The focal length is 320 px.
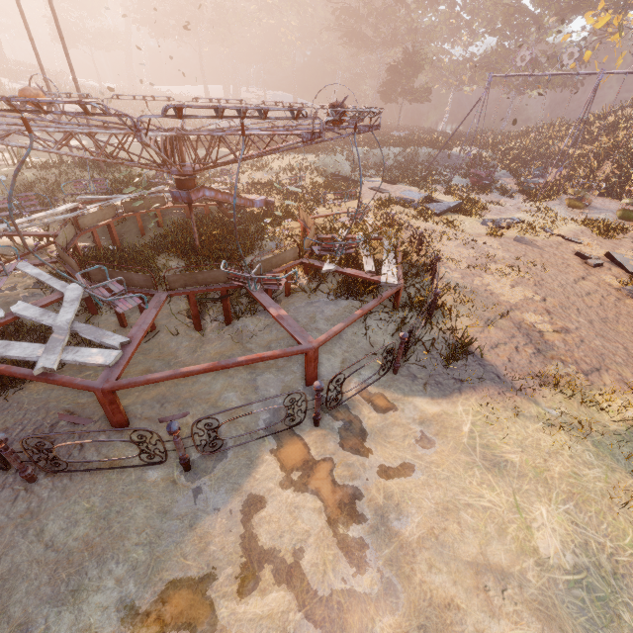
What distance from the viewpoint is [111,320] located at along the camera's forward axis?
788 centimetres

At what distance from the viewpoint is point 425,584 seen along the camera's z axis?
3.45 meters

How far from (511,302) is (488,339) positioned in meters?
2.05

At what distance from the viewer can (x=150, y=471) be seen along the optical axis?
4.46 m

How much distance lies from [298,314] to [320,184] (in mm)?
13246

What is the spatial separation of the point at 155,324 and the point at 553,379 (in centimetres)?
870

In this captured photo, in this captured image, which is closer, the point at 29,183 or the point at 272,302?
the point at 272,302

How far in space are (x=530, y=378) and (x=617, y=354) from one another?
2.64m

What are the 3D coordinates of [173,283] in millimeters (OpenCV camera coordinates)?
(-2993, -694, 6629)

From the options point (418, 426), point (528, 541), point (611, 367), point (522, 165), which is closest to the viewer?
point (528, 541)

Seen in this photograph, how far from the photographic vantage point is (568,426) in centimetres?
504

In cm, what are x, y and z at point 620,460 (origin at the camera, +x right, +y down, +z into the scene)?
(444, 210, 462)

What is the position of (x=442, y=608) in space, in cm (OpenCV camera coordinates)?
(130, 302, 327)

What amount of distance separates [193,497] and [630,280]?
13.3 metres

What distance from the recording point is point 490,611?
3.24 m

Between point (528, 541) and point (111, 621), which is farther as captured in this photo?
point (528, 541)

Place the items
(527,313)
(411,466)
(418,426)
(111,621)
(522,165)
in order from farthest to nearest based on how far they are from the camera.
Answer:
(522,165) > (527,313) > (418,426) > (411,466) > (111,621)

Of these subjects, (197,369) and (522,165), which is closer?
(197,369)

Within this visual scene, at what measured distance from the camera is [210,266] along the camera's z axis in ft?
30.1

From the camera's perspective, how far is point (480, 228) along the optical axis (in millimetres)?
13969

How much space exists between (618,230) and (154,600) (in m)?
19.9

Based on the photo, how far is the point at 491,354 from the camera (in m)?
6.42

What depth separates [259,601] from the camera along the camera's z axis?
3346 millimetres
